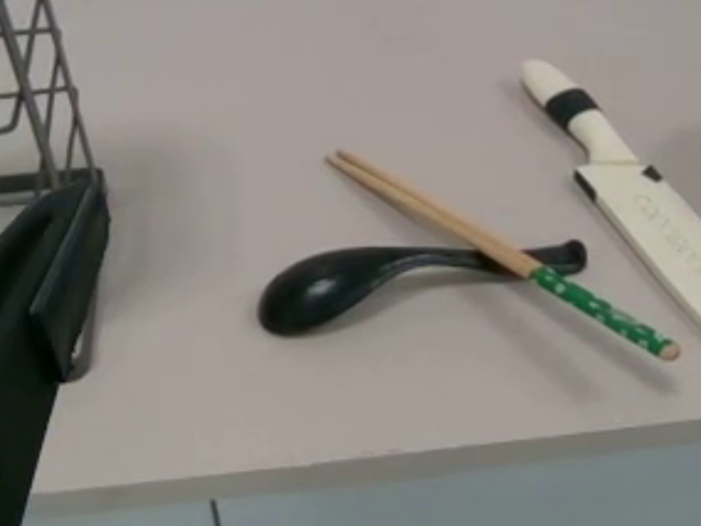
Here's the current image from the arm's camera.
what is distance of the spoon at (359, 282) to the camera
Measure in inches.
Approx. 14.6 inches

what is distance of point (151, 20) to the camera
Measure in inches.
Approx. 25.0 inches

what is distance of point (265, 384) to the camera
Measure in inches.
Approx. 14.0 inches

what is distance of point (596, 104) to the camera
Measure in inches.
Approx. 19.9 inches

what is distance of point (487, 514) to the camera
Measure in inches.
Approx. 15.1 inches

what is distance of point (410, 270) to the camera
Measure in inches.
Approx. 16.0 inches

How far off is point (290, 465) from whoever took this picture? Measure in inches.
Approx. 12.7 inches

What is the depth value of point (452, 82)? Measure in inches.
Approx. 22.0 inches

